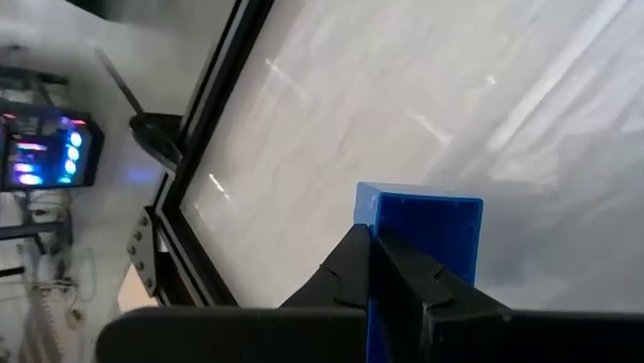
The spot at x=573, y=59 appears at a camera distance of 138 mm.
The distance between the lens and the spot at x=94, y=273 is 2762 mm.
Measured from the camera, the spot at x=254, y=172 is 259 mm away.
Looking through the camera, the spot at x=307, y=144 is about 227 mm away.
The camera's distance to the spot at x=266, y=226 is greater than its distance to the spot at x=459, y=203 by 147 mm.
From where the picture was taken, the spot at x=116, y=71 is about 2344 mm away.
